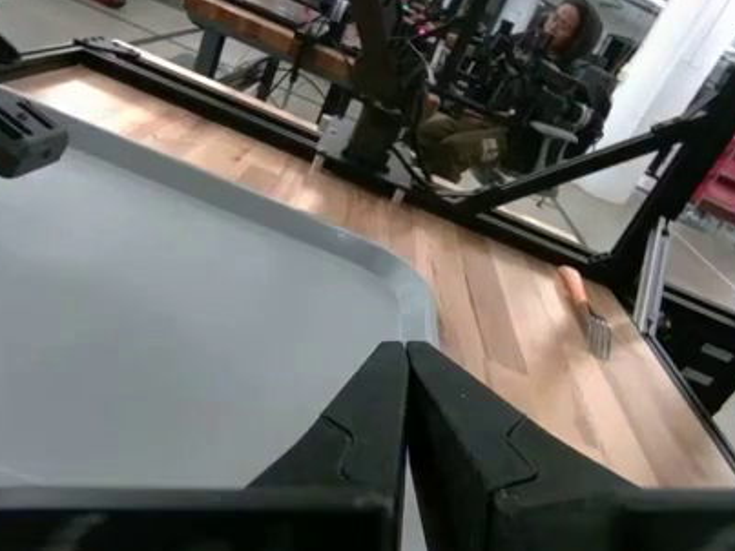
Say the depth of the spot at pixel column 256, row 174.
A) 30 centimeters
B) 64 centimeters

B

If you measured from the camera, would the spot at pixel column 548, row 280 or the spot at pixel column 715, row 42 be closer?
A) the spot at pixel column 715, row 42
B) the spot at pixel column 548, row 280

B

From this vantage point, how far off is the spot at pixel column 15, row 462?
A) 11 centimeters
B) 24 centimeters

B

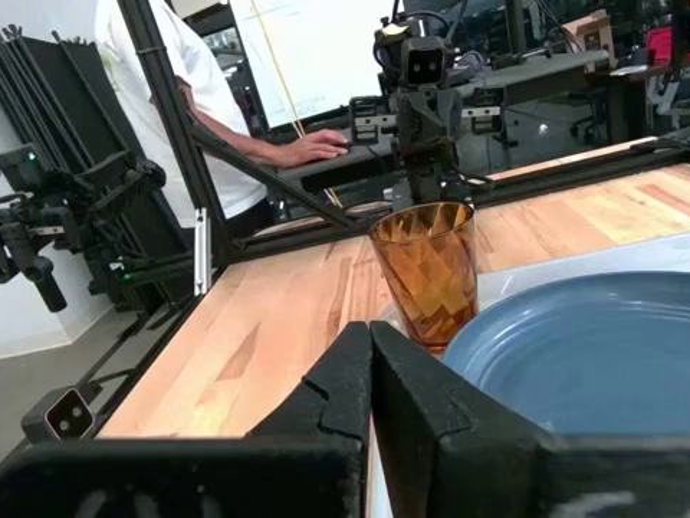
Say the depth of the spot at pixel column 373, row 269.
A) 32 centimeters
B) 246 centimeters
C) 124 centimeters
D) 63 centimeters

D

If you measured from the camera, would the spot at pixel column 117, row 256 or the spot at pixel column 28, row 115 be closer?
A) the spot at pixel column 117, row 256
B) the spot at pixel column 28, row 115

A

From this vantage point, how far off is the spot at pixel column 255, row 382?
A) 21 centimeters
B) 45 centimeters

B

